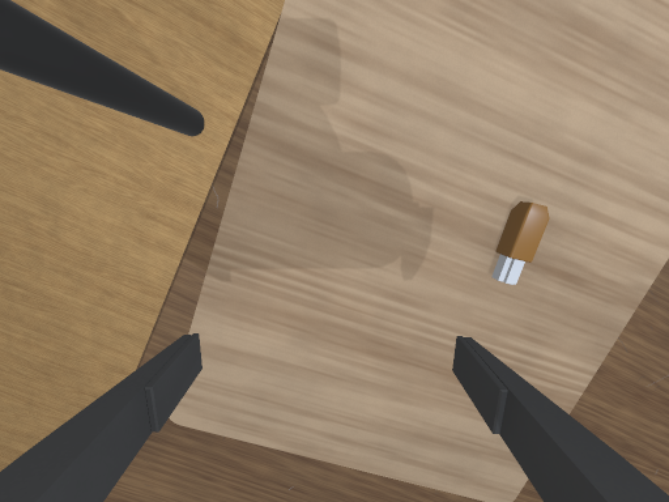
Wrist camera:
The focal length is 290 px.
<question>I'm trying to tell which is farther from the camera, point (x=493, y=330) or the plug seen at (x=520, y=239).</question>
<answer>point (x=493, y=330)</answer>
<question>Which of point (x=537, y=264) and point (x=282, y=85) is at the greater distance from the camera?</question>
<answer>point (x=537, y=264)</answer>
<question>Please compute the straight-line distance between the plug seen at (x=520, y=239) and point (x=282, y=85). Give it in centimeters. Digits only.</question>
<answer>15.2</answer>
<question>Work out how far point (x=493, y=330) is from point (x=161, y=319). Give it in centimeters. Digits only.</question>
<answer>21.0</answer>
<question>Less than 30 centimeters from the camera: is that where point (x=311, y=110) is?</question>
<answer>Yes.</answer>
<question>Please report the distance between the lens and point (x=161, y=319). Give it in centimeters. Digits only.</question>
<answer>17.8</answer>
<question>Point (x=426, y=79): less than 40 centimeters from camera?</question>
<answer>Yes.</answer>
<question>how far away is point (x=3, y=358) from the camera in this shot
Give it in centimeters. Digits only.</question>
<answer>112.7</answer>
